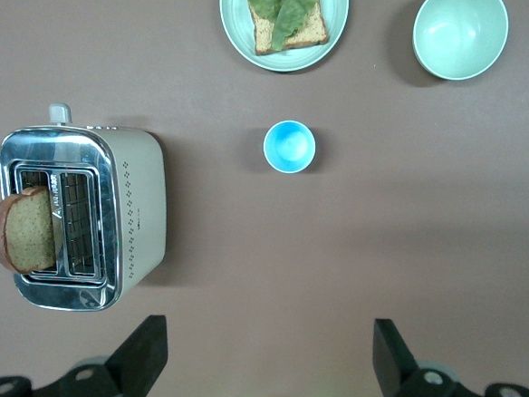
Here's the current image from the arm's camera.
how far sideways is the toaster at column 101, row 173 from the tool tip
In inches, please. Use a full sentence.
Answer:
The TCP must translate sideways to align with the toaster at column 101, row 173, by 9.1 in left.
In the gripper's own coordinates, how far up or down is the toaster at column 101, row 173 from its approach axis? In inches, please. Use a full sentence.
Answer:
The up/down offset of the toaster at column 101, row 173 from the tool axis, in the end effector's frame, is 3.0 in up.
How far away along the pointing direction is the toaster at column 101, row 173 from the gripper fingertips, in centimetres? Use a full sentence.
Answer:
Counting only the direction the gripper points, the toaster at column 101, row 173 is ahead of the jaw tips by 28.3 cm.
